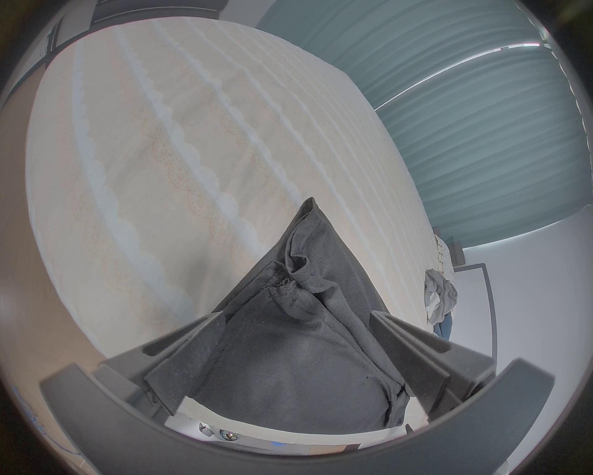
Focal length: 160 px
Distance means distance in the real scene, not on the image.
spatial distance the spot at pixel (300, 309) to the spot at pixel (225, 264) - 0.073 m
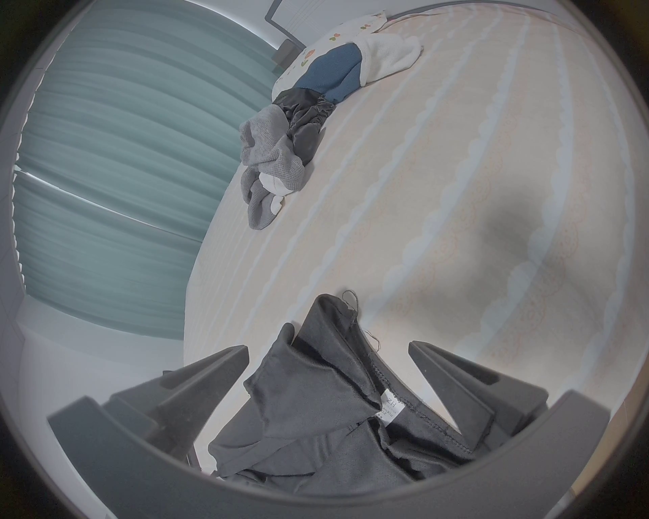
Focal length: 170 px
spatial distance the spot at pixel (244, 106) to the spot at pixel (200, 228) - 1.065 m
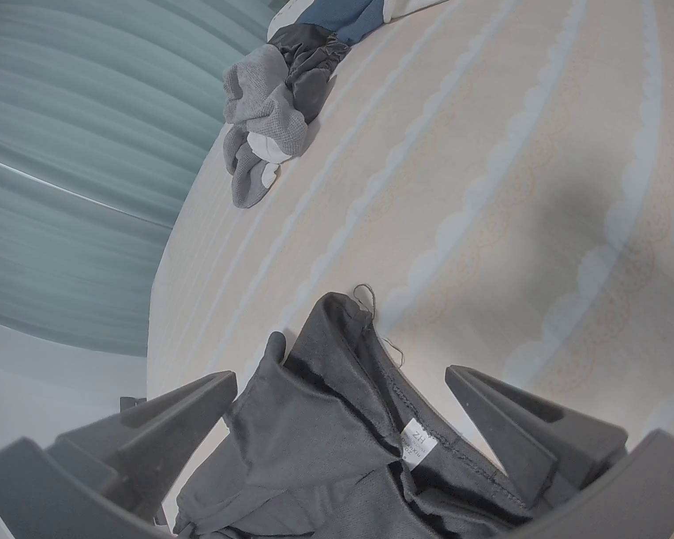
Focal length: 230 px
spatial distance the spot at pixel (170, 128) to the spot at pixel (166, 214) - 0.566 m
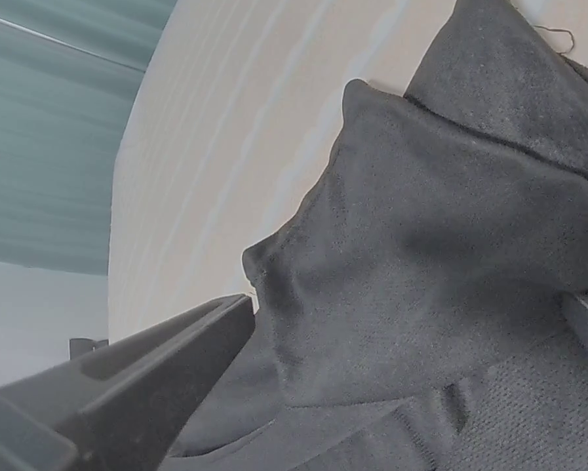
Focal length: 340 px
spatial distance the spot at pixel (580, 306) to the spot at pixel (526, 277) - 0.019 m
